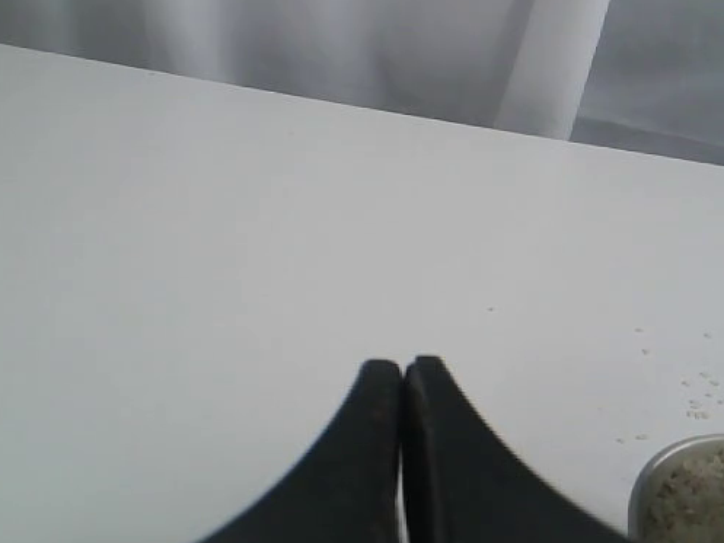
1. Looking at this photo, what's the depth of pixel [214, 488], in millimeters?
318 mm
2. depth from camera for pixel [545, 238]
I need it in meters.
0.500 m
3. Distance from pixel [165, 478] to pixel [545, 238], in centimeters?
30.1 cm
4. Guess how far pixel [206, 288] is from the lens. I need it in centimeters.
42.6 cm
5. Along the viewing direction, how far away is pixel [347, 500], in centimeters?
7.5 cm
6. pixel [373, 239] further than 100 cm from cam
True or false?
false
